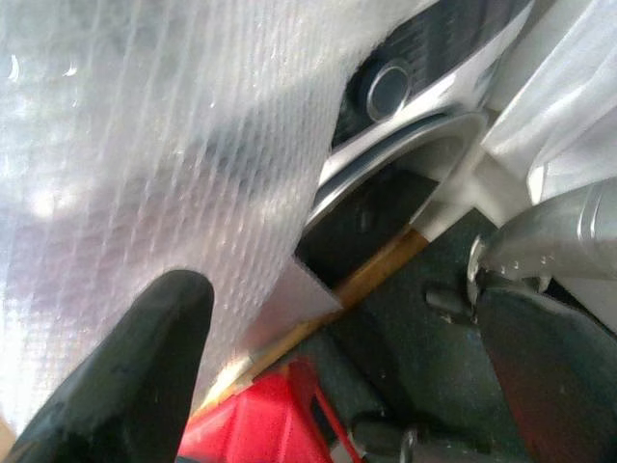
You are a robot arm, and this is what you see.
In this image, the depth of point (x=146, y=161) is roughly thirteen centimetres.
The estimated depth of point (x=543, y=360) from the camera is eight centimetres.
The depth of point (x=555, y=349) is seven centimetres.
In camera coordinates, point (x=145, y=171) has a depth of thirteen centimetres.
